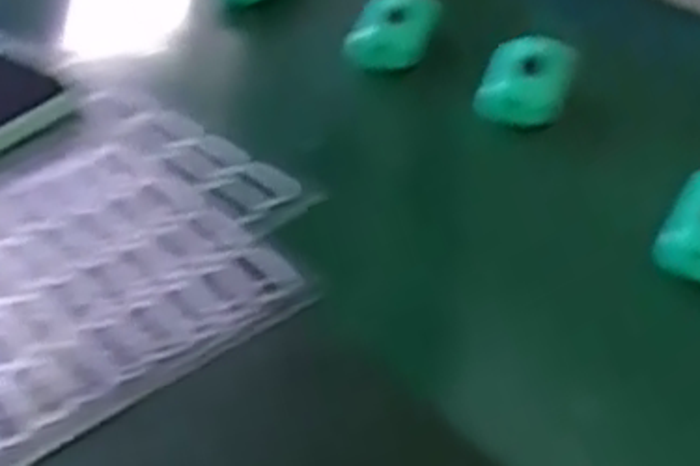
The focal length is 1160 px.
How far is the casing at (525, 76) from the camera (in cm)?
61.7
